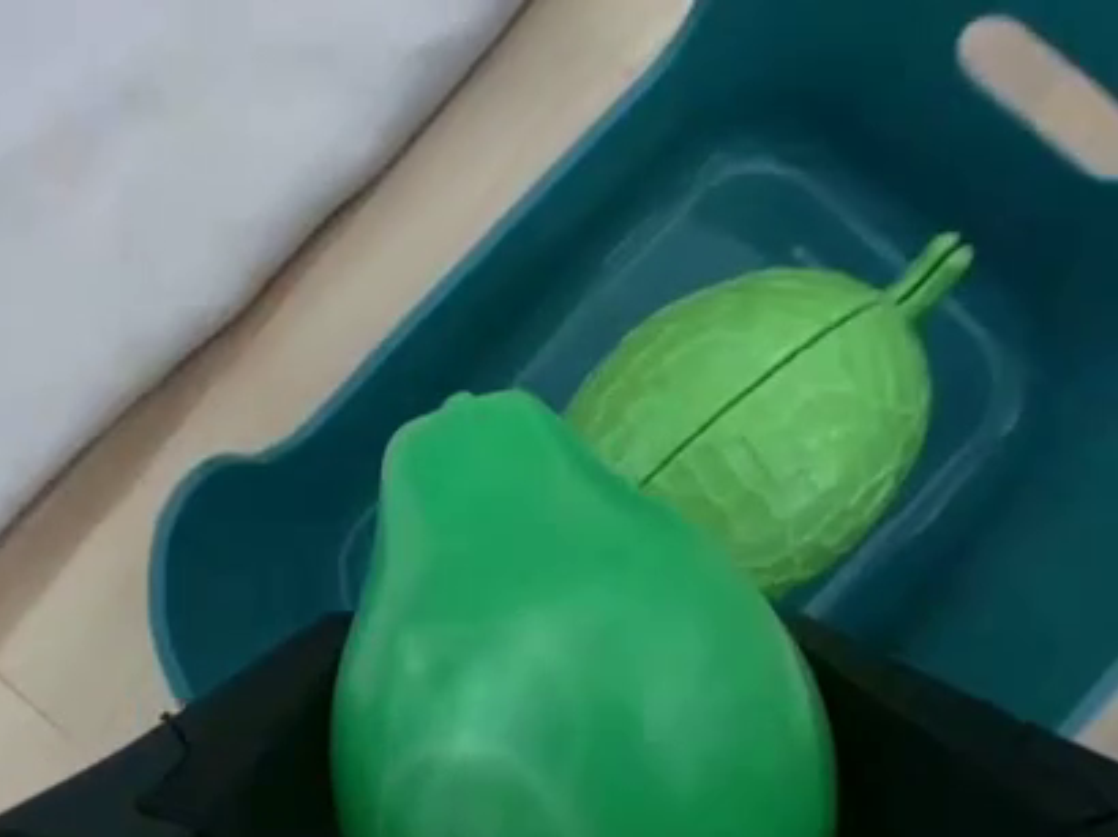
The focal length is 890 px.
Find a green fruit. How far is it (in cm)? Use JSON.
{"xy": [751, 407], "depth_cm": 12.5}
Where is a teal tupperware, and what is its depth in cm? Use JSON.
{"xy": [805, 140], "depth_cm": 16.3}
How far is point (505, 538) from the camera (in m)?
0.08
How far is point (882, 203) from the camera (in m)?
0.17
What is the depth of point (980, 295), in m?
0.16
